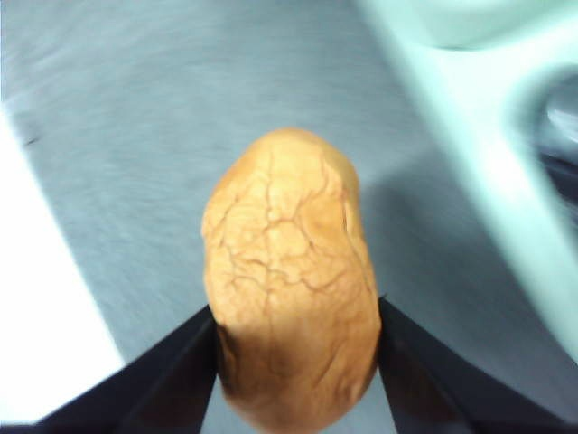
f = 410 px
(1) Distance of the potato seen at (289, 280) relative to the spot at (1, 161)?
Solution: approx. 0.238 m
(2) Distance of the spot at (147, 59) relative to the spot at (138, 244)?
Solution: approx. 0.110 m
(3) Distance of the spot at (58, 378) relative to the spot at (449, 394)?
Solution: approx. 0.240 m
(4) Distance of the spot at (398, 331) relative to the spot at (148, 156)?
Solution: approx. 0.190 m
